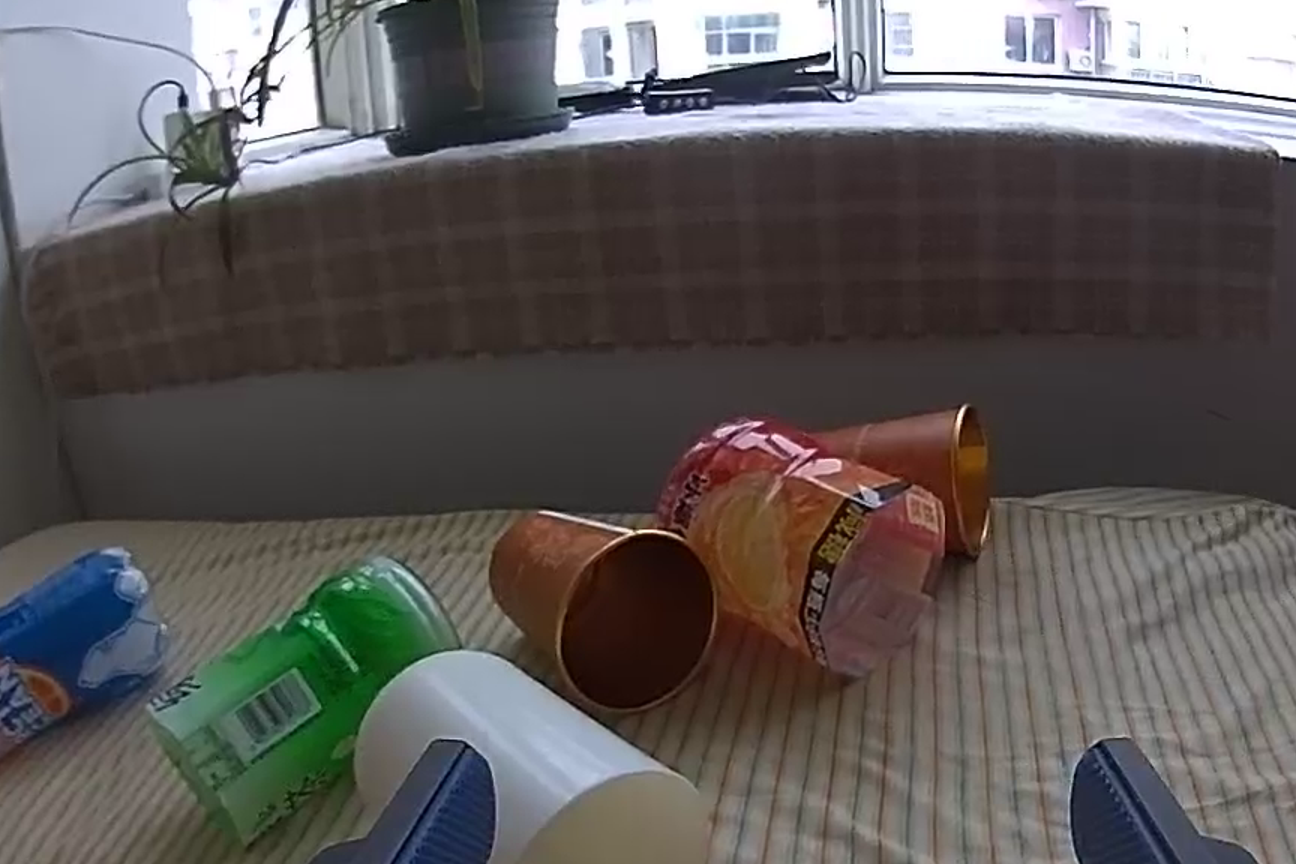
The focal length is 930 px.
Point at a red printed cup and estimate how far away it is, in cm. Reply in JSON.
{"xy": [810, 545], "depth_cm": 33.0}
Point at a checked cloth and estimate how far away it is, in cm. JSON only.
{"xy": [653, 245], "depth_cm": 53.1}
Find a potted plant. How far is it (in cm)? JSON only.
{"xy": [473, 65], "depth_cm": 56.7}
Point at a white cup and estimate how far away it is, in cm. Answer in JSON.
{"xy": [563, 830], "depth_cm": 21.0}
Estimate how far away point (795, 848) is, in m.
0.282
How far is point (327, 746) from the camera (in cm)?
28.8
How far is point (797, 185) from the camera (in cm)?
51.2
